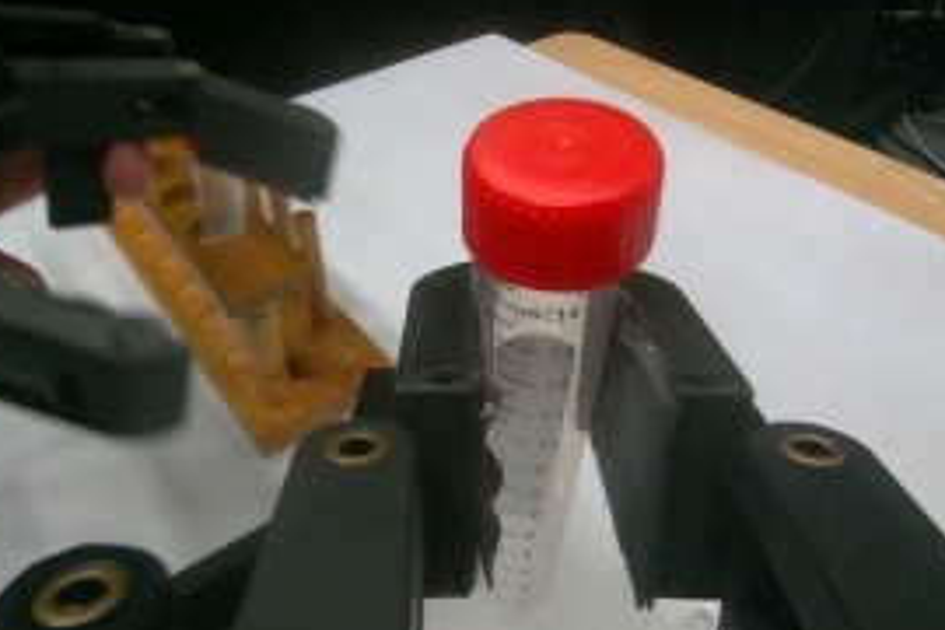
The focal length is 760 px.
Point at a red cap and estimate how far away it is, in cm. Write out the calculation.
Pixel: (565, 166)
Opposite edges: (463, 194), (659, 194)
Size in the image = 659 - 463 = 196 px
Real size: about 1.9 cm
Distance = focal length * real size / size in the image = 760 * 1.9 / 196 = 7.4 cm
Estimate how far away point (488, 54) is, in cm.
63.3
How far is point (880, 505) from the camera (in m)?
0.060
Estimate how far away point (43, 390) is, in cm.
12.9
